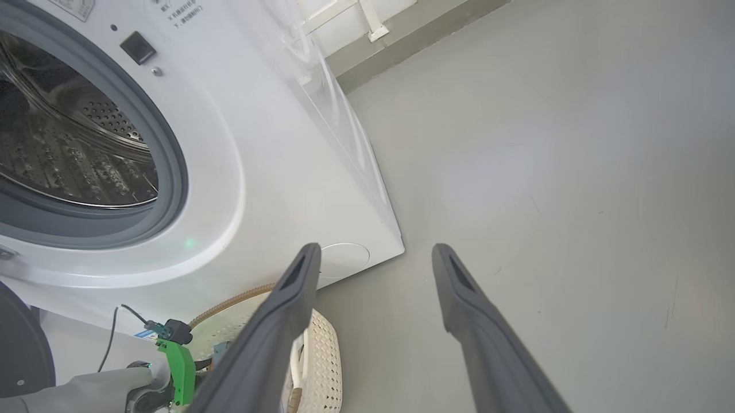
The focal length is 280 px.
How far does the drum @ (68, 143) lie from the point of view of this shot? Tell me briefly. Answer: Approximately 49.9 centimeters.
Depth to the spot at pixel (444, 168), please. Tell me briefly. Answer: Estimated at 57.5 centimeters.
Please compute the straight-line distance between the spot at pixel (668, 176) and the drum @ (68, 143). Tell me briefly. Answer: Looks like 97.9 centimeters.
